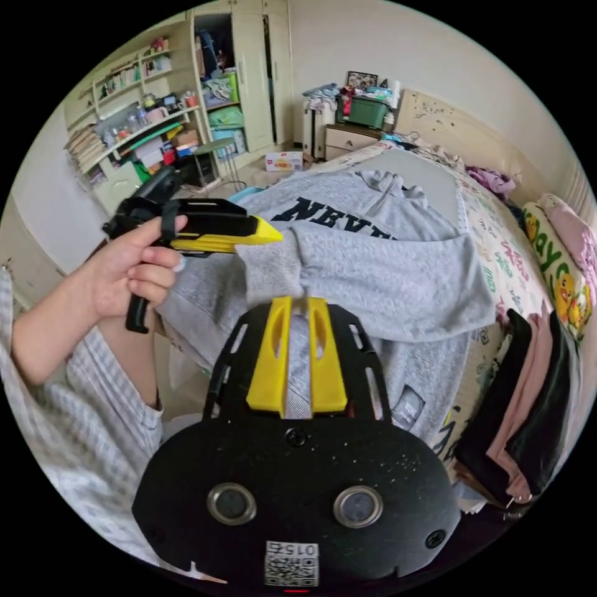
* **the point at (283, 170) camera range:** 153.9 cm.
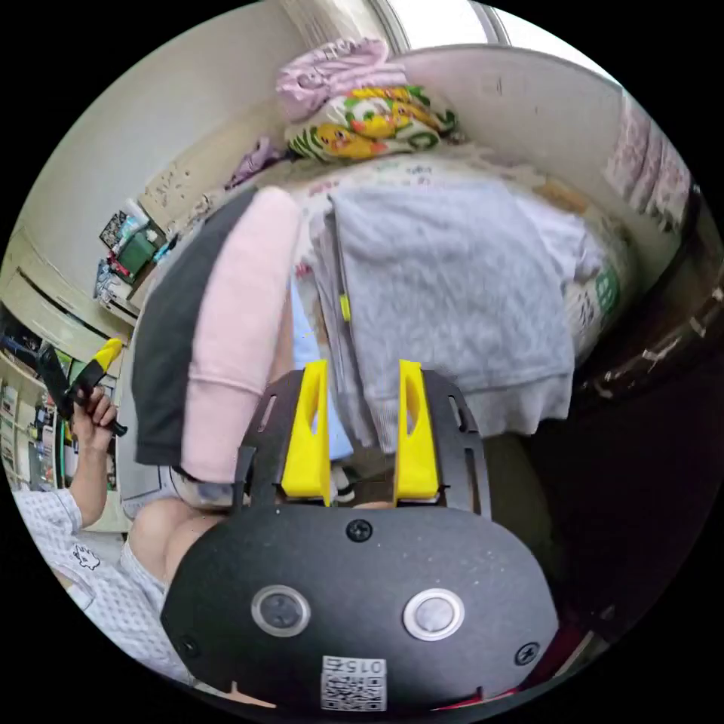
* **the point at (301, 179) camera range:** 70.1 cm.
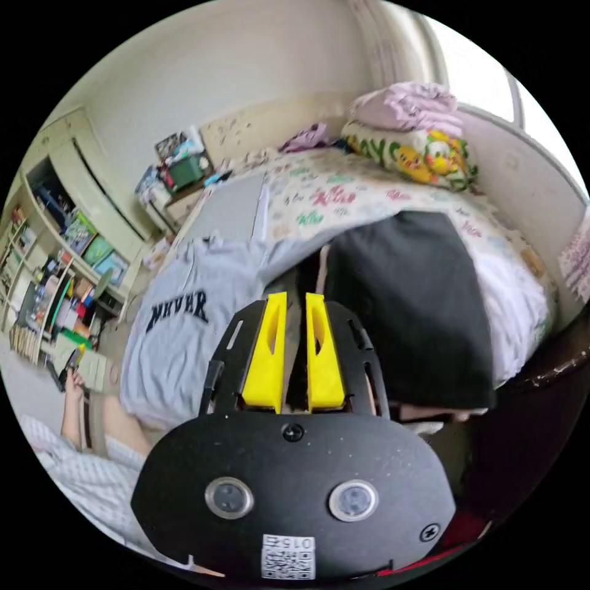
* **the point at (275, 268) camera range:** 44.8 cm.
